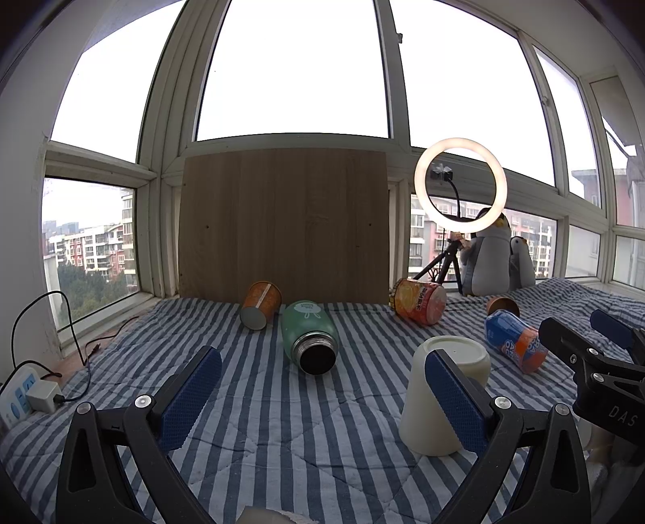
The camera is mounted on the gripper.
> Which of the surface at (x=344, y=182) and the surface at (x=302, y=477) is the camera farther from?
surface at (x=344, y=182)
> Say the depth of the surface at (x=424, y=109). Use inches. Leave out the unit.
24.4
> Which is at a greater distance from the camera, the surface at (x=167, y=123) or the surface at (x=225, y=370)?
surface at (x=167, y=123)
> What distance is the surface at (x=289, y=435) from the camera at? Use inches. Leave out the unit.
7.7
